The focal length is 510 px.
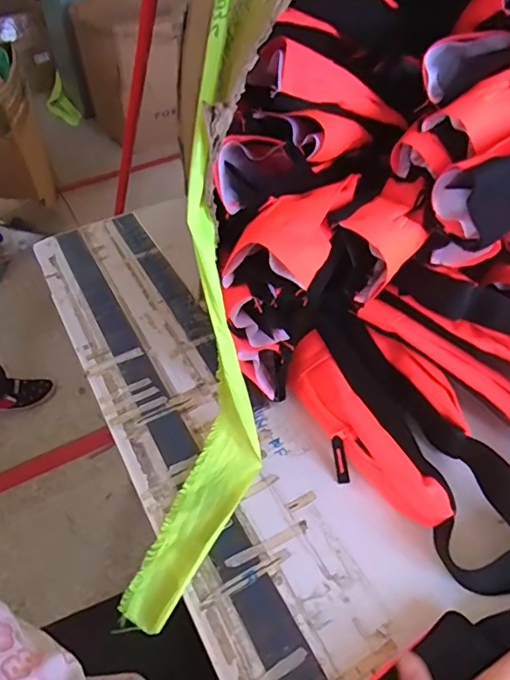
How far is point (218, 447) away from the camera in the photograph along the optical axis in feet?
1.737

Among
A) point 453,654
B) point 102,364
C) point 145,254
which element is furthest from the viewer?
point 145,254

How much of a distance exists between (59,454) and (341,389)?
1055 mm

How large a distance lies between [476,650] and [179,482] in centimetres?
28.3

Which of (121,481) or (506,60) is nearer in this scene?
(506,60)

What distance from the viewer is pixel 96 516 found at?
125.5 centimetres

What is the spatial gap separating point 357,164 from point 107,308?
1.248 ft

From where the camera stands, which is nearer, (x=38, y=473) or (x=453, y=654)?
(x=453, y=654)

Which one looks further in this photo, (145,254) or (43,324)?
(43,324)

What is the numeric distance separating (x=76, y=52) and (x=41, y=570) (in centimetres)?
223.4

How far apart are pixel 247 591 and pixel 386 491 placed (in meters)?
0.152

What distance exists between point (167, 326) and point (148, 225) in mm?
229

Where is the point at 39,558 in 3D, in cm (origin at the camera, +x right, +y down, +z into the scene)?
(-50.0, 50.5, 117.6)

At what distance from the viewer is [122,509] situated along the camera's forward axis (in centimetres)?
126.8

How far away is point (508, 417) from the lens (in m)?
0.536

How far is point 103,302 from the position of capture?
2.241ft

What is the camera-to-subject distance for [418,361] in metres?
0.552

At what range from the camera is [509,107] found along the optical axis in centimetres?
49.8

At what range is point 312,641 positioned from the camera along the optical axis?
1.395 ft

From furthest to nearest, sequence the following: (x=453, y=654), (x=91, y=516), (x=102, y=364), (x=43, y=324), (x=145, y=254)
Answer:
(x=43, y=324) → (x=91, y=516) → (x=145, y=254) → (x=102, y=364) → (x=453, y=654)

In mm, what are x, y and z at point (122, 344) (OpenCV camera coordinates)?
(-167, 6, 634)

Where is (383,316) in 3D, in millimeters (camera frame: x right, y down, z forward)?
(143, -26, 579)

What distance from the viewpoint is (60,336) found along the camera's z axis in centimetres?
157.8
